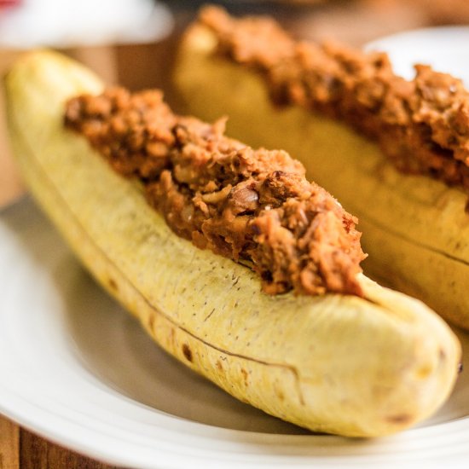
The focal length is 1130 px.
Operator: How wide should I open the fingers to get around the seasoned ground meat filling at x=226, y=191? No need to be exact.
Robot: 4 cm
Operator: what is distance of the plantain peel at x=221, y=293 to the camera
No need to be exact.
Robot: 37 cm
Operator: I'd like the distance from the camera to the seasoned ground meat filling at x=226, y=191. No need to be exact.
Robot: 38 cm
